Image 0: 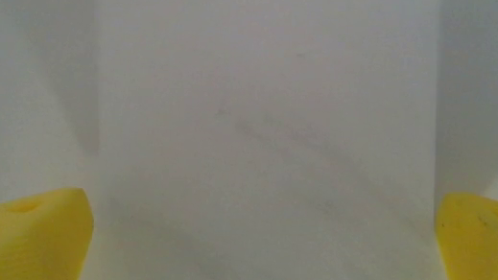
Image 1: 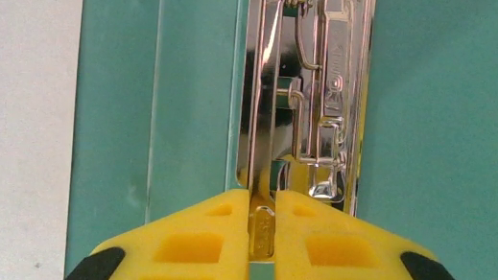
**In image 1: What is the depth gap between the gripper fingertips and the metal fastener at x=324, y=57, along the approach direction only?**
0.022 meters

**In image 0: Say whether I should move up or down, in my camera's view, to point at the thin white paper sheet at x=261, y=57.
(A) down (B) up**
B

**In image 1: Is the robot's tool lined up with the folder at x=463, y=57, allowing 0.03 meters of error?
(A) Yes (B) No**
B

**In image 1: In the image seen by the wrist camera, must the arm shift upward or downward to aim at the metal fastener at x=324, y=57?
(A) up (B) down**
A

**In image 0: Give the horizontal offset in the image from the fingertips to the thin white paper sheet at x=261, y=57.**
left by 0.001 meters

